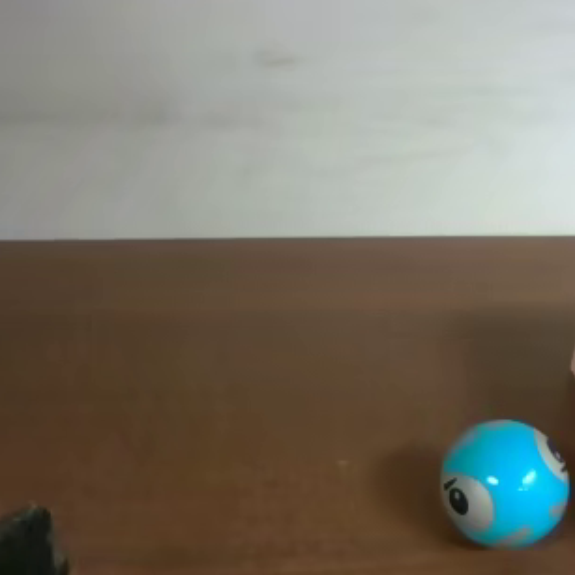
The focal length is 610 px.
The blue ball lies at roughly 26 cm from the camera.
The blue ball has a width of 6 cm.
